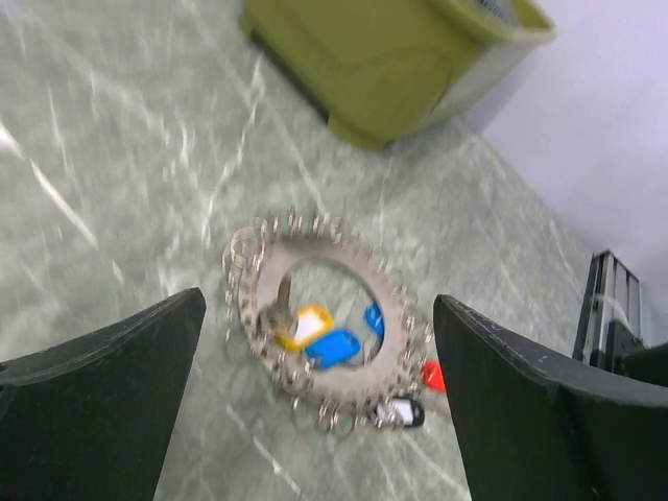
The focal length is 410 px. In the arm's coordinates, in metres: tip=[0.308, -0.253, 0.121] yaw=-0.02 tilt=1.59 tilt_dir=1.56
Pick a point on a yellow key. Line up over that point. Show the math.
Yellow key: at (314, 318)
Going straight down, the gripper lands at: (220, 399)
Offset right in the image ≈ 0.052 m
Offset up in the image ≈ 0.064 m
Image right, in the arm's axes = (cos(yaw), sin(yaw)) = (cos(-0.02), sin(-0.02)) = (1.000, -0.020)
Image up, in the arm's axes = (-sin(yaw), cos(yaw)) = (0.020, 1.000)
Move = offset right * image right + offset up * image up = 0.052 * (1.000, -0.020) + 0.064 * (0.020, 1.000) = (0.053, 0.063) m
Goal = tip + move = (0.308, -0.253) + (0.053, 0.063) = (0.361, -0.190) m
Distance to move = sqrt(0.053^2 + 0.063^2) = 0.082 m
Already lined up (within 0.02 m)? 0.082 >= 0.02, so no
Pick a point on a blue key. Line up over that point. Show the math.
Blue key: at (335, 349)
Going straight down, the gripper lands at: (220, 399)
Offset right in the image ≈ 0.067 m
Offset up in the image ≈ 0.044 m
Image right, in the arm's axes = (cos(yaw), sin(yaw)) = (cos(-0.02), sin(-0.02)) = (1.000, -0.020)
Image up, in the arm's axes = (-sin(yaw), cos(yaw)) = (0.020, 1.000)
Move = offset right * image right + offset up * image up = 0.067 * (1.000, -0.020) + 0.044 * (0.020, 1.000) = (0.068, 0.043) m
Goal = tip + move = (0.308, -0.253) + (0.068, 0.043) = (0.376, -0.210) m
Distance to move = sqrt(0.068^2 + 0.043^2) = 0.080 m
Already lined up (within 0.02 m)? 0.080 >= 0.02, so no
